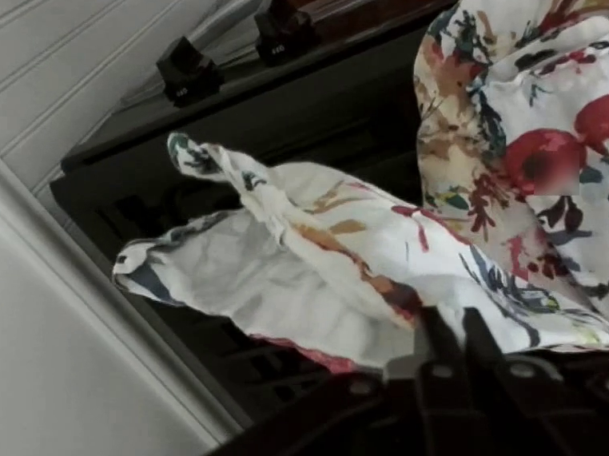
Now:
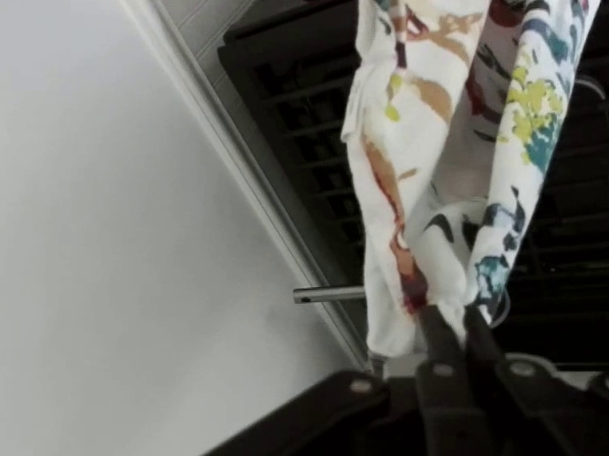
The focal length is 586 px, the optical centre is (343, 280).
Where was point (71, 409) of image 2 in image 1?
out of view
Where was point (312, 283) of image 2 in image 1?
out of view
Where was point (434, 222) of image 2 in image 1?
moved
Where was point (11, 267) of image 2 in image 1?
out of view
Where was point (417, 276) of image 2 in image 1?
moved
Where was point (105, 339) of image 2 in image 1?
out of view
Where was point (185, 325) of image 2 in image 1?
out of view
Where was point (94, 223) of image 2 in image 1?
out of view
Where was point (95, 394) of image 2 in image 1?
out of view
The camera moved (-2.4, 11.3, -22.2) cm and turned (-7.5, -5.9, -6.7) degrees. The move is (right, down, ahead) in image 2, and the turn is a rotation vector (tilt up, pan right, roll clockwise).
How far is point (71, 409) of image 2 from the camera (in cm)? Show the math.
Match in image 1: out of view, so can't triangulate
Depth: about 59.7 cm
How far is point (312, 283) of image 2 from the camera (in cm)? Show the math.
Match in image 1: out of view, so can't triangulate
Depth: about 101.2 cm
